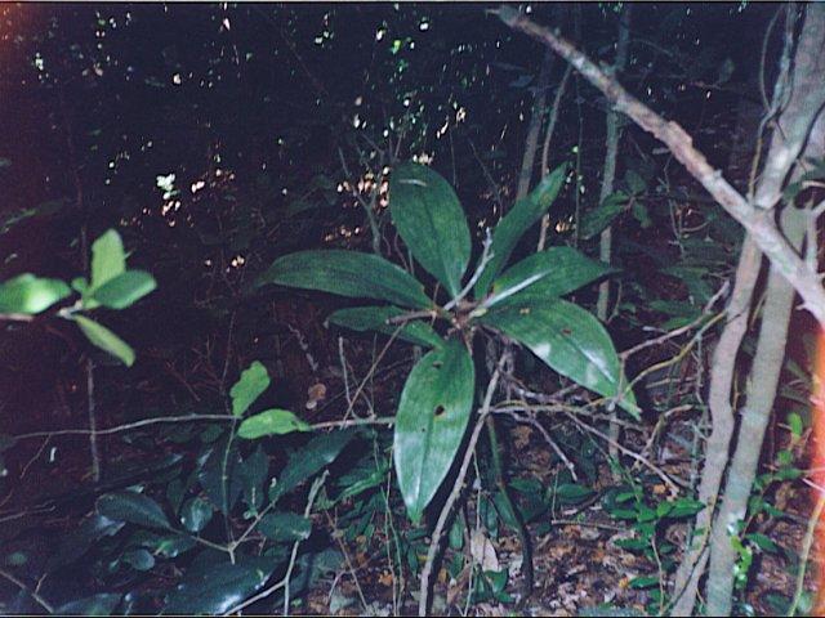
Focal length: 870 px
The estimated width of the thin tree trunk @ column 719, row 371 is 5 centimeters.
The span of the broad green leaf @ column 432, row 422 from edge to edge is 9 centimeters.
